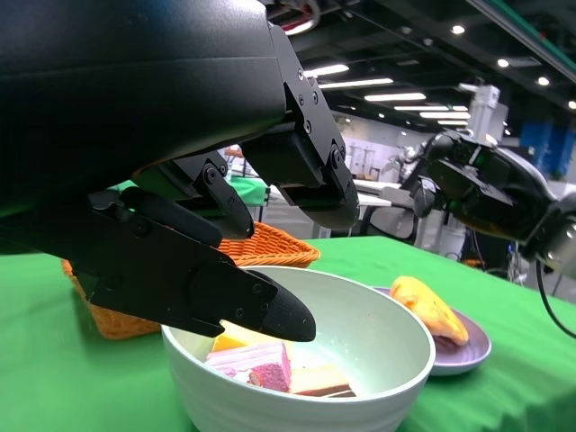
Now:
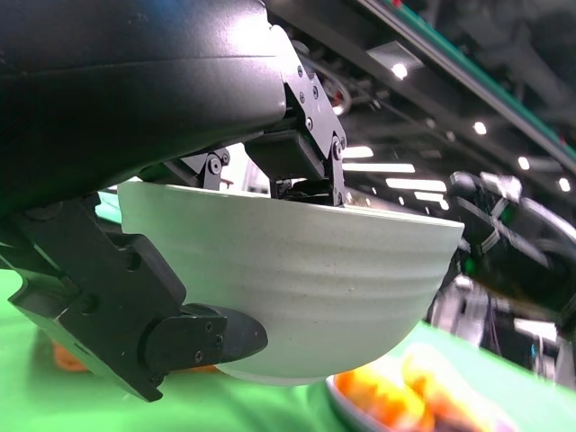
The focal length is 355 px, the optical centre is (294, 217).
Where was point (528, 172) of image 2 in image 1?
[507, 70]
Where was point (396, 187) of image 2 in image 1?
[374, 101]
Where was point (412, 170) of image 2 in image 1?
[390, 82]
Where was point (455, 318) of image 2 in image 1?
[440, 226]
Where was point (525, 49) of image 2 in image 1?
out of view
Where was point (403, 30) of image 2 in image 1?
out of view
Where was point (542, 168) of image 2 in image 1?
[521, 65]
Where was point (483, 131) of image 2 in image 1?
[462, 31]
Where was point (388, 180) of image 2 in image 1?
[366, 96]
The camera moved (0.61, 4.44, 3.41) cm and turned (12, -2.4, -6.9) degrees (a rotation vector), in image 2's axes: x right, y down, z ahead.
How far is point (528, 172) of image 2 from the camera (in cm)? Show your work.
In image 1: (507, 70)
Lens distortion: small
Without the rotation = (507, 70) rotated by (-12, 2.4, 6.9) degrees = (527, 174)
Disparity in y = 174 − 172 = 2 px, too small to triangulate
Depth ≈ 472.8 cm
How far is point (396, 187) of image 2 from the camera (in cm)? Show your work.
In image 1: (374, 101)
Lens distortion: small
Without the rotation = (374, 101) rotated by (-12, 2.4, 6.9) degrees = (395, 189)
Disparity in y = 189 − 187 = 2 px, too small to triangulate
Depth ≈ 555.5 cm
